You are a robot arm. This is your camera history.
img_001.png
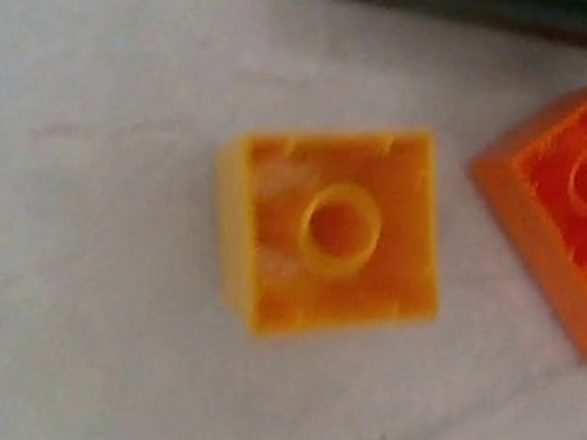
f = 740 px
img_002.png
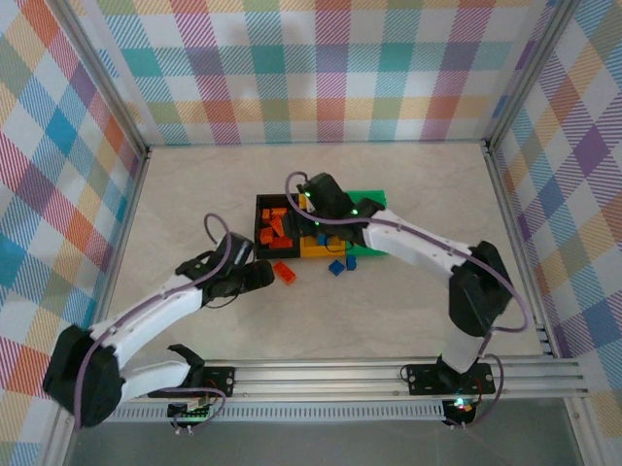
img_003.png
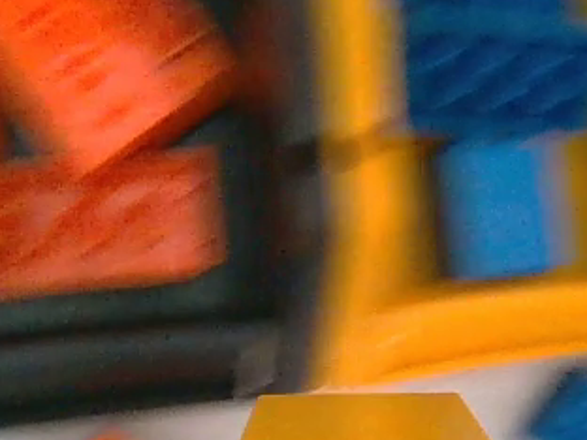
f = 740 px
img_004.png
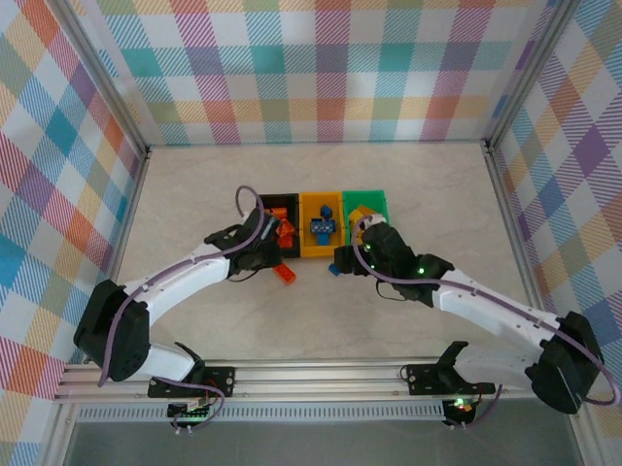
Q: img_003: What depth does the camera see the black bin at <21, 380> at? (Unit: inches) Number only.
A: 6.8
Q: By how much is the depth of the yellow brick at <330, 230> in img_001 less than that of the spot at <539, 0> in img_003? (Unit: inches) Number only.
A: 4.4
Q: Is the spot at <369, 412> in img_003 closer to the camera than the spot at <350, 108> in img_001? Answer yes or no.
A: yes
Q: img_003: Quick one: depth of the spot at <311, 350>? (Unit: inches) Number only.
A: 7.1
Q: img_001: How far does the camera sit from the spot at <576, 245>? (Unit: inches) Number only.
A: 6.1
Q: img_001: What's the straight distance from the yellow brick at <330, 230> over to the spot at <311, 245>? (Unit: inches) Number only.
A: 0.2
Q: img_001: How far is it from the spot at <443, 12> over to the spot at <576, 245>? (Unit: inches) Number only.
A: 2.3
